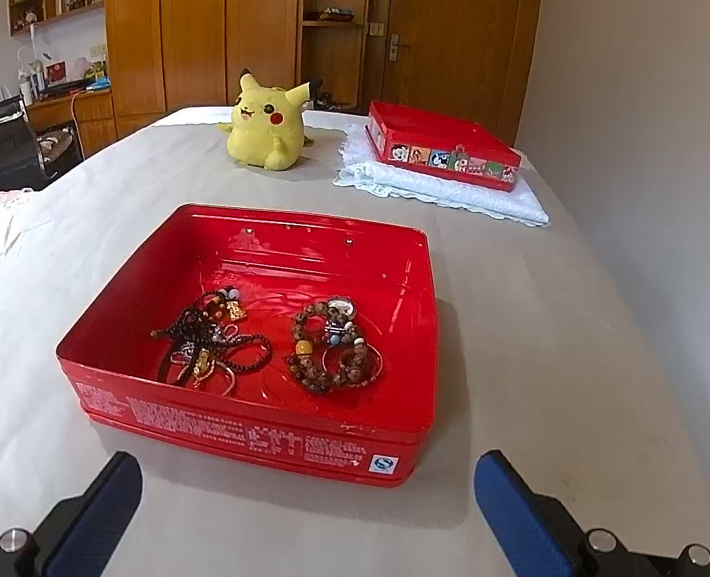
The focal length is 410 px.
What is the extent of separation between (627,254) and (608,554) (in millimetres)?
1447

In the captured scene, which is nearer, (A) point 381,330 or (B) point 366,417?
(B) point 366,417

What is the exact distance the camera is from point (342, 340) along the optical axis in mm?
315

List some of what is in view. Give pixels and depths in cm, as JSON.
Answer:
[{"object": "tin", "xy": [188, 434], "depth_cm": 22.9}]

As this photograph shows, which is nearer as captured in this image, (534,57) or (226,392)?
(226,392)

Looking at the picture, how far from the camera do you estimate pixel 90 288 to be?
0.360 metres

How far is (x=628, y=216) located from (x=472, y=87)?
152.7 centimetres

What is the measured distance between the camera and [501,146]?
2.244 ft

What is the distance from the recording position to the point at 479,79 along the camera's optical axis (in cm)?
226.4

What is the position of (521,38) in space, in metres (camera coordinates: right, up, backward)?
(1.077, 1.594, -2.047)

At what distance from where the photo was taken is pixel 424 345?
0.925 ft

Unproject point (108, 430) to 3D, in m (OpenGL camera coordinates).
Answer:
(-0.177, -0.099, -0.240)

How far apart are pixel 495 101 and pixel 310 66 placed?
3.859 ft

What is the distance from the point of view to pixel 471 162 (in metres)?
0.637

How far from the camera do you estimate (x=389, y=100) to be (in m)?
2.406

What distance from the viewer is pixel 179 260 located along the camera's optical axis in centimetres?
38.1

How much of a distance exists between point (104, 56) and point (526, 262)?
10.118 ft

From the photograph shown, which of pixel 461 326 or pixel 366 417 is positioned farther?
pixel 461 326
